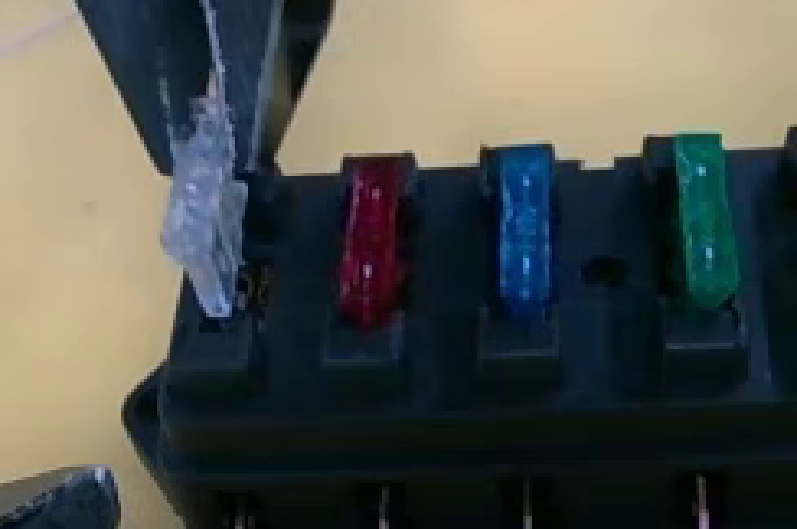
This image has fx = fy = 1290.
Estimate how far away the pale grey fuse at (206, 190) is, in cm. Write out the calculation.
True size ≈ 1.9 cm
Edges: (196, 292), (216, 97)
Apparent size = √((216 - 196)² + (292 - 97)²) = 196 px
Distance from the camera = focal length × true size / apparent size = 1290 × 1.9 / 196 = 12.5 cm
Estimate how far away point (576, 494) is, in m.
0.137
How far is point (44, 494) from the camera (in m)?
0.090
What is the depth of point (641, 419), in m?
0.129
